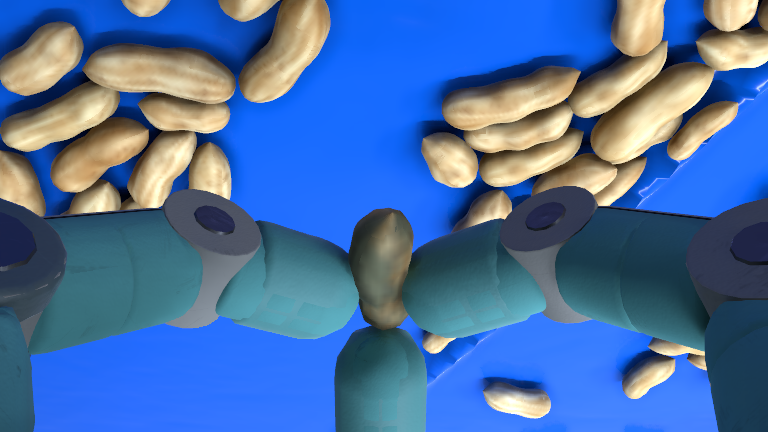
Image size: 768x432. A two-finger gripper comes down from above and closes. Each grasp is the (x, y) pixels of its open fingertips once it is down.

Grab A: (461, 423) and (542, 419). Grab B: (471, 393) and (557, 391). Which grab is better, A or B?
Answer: B

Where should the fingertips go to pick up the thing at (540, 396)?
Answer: [[467, 384], [559, 394]]

